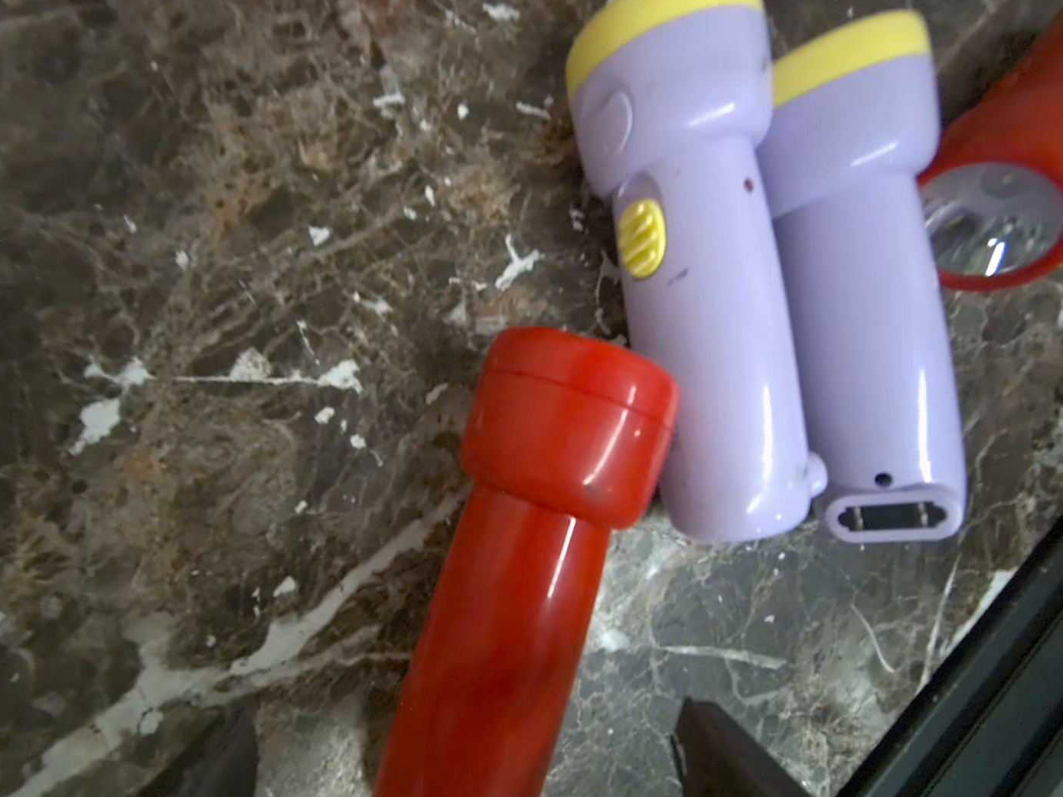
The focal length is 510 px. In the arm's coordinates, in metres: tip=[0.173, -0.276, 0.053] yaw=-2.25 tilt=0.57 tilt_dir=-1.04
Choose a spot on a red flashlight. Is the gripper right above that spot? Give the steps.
Red flashlight: pixel (567, 437)
Where the gripper would land: (459, 718)
Error right in the picture ≈ 0.021 m
Error up in the picture ≈ 0.052 m
Picture right, in the arm's axes = (cos(yaw), sin(yaw)) = (cos(-2.25), sin(-2.25)) = (-0.628, -0.778)
Picture up, in the arm's axes = (-sin(yaw), cos(yaw)) = (0.778, -0.628)
Move = error right × picture right + error up × picture up = 0.021 × (-0.628, -0.778) + 0.052 × (0.778, -0.628) = (0.027, -0.049) m
Target = tip + move = (0.173, -0.276) + (0.027, -0.049) = (0.200, -0.325) m
Length of the move = √(0.027² + (-0.049)²) = 0.056 m
Lined up (within 0.02 m)? 0.056 ≥ 0.02, so no
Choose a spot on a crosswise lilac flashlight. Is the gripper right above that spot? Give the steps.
Crosswise lilac flashlight: pixel (848, 147)
Where the gripper would land: (459, 718)
Error right in the picture ≈ 0.096 m
Error up in the picture ≈ 0.118 m
Picture right, in the arm's axes = (cos(yaw), sin(yaw)) = (cos(-2.25), sin(-2.25)) = (-0.628, -0.778)
Picture up, in the arm's axes = (-sin(yaw), cos(yaw)) = (0.778, -0.628)
Move = error right × picture right + error up × picture up = 0.096 × (-0.628, -0.778) + 0.118 × (0.778, -0.628) = (0.032, -0.149) m
Target = tip + move = (0.173, -0.276) + (0.032, -0.149) = (0.205, -0.425) m
Length of the move = √(0.032² + (-0.149)²) = 0.152 m
Lined up (within 0.02 m)? 0.152 ≥ 0.02, so no
